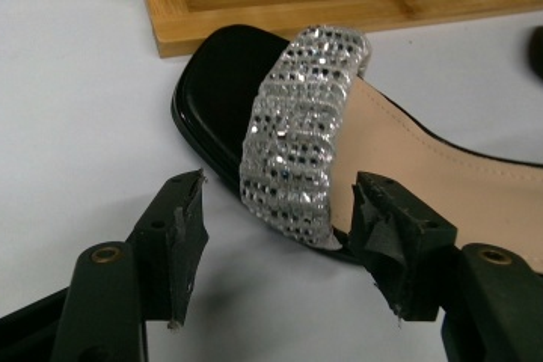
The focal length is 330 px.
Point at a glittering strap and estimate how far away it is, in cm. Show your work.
Location: (299, 101)
Edges: (285, 235), (317, 27)
Span in pixels = √((317 − 285)² + (235 − 27)²) = 210 px
Actual span ≈ 7.7 cm
Depth = focal length × actual span / span in pixels = 330 × 7.7 / 210 = 12.1 cm
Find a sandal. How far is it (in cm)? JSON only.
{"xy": [261, 133], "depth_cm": 11.5}
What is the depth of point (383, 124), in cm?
15.0
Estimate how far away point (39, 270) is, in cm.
11.6
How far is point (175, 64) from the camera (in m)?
0.169
